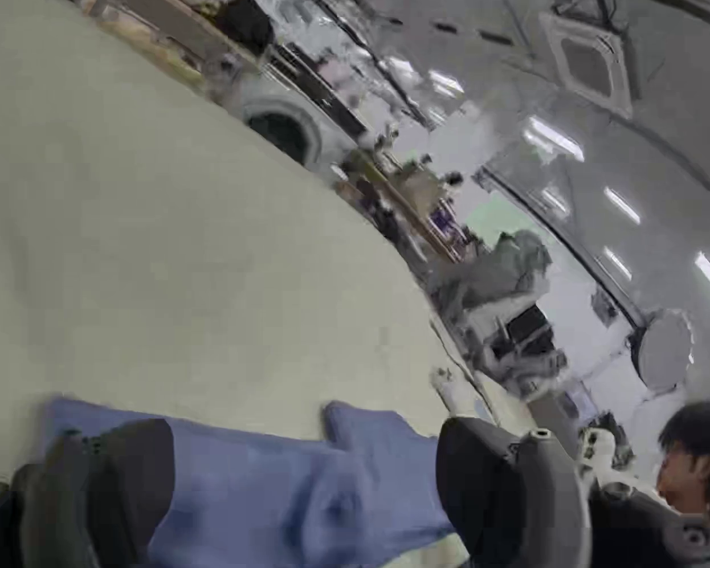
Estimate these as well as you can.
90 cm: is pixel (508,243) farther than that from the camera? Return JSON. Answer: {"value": true}
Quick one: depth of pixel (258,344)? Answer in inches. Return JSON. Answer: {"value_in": 11.9}
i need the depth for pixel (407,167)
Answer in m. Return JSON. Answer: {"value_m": 2.002}
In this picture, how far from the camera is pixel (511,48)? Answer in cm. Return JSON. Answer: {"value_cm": 573.9}
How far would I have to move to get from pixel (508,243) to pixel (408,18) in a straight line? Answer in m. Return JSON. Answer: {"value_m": 8.553}
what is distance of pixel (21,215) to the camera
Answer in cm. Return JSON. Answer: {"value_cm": 14.4}
